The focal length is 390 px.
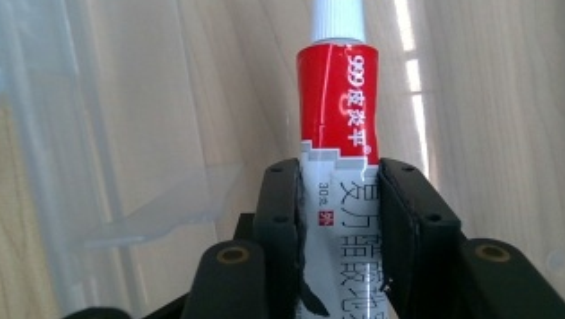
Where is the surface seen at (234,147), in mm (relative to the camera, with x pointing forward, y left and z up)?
(157, 19, 5)

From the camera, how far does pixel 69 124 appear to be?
15.3cm

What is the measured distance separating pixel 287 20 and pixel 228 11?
0.075 feet

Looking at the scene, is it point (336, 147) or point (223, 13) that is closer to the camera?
point (336, 147)

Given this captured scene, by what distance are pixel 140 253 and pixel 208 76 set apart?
76 millimetres

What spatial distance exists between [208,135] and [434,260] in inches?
4.17

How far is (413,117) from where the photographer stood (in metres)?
0.158

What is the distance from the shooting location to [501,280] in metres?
0.060

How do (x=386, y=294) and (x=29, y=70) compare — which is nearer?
(x=386, y=294)

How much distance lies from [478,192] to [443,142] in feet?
0.089

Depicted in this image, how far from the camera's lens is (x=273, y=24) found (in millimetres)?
152

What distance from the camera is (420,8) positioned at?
153mm

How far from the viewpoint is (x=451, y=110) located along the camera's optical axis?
0.158 m

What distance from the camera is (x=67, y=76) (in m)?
0.151

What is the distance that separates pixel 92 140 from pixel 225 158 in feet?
0.166

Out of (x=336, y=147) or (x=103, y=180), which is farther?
(x=103, y=180)

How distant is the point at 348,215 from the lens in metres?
0.092

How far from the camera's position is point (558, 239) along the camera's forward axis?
0.166 metres

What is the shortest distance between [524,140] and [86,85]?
0.586 ft

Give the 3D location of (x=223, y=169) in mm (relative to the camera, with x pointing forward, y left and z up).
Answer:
(157, 23, -4)

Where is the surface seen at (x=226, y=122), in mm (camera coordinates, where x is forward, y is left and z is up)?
(155, 22, 14)
